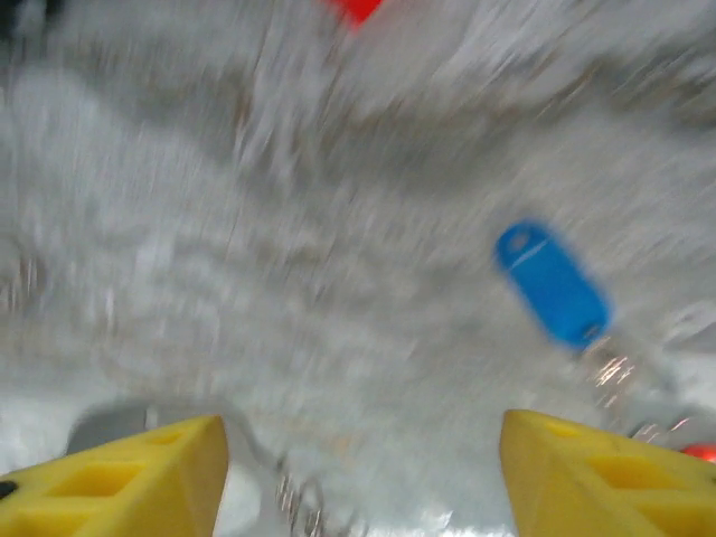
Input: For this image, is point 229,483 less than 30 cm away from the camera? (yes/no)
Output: Yes
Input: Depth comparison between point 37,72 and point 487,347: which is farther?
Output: Point 37,72
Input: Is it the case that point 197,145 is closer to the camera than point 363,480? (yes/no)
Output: No
